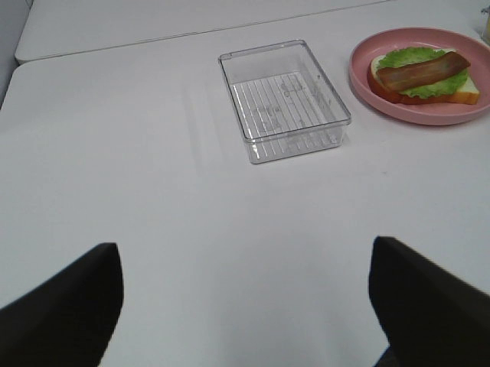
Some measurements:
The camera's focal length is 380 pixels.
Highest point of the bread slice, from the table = 2.6 cm
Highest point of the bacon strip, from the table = 4.0 cm
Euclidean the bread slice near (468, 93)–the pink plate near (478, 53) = 10.1 cm
